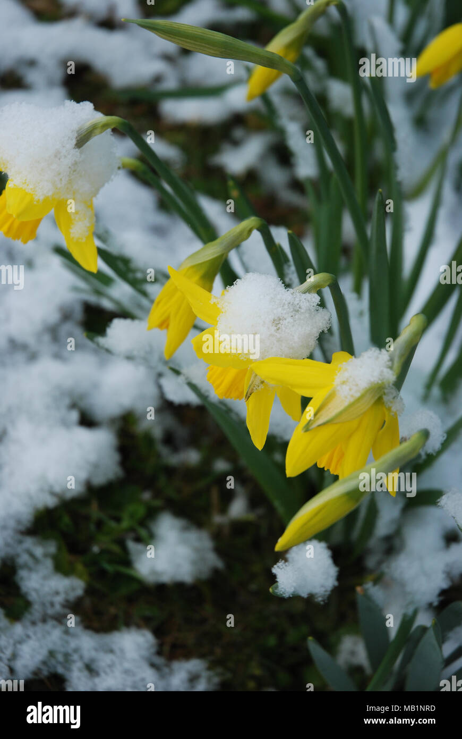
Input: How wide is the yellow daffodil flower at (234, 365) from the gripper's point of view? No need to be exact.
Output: Approximately 78 millimetres
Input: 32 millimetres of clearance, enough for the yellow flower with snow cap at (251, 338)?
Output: No
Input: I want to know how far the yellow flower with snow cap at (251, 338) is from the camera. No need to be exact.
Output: Approximately 309 millimetres
